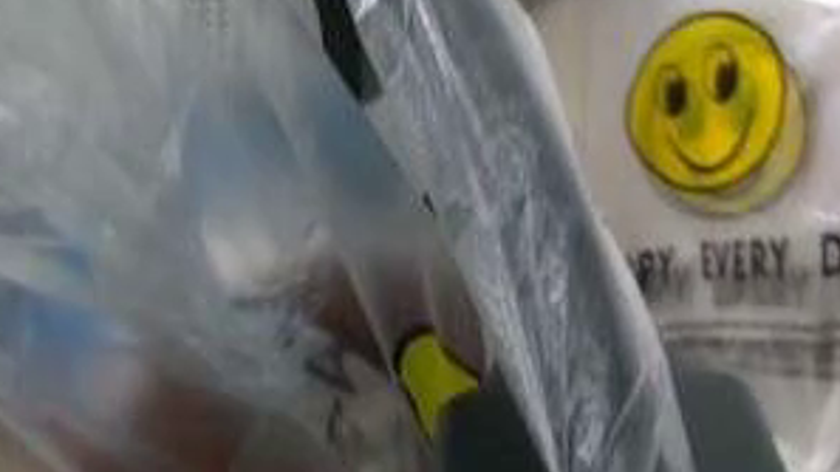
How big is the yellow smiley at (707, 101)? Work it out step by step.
True size ≈ 8.3 cm
Opposite edges: (662, 34), (770, 196)
Size in pixels = √((770 − 662)² + (196 − 34)²) = 195 px
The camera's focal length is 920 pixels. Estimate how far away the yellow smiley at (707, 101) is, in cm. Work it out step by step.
Depth = focal length × true size ÷ size in pixels = 920 × 8.3 ÷ 195 = 39.2 cm
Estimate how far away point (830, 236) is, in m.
0.37
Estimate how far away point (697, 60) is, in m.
0.42
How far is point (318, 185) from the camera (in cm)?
16.1
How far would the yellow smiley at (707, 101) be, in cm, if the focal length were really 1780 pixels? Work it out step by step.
Depth = focal length × true size ÷ size in pixels = 1780 × 8.3 ÷ 195 = 75.8 cm
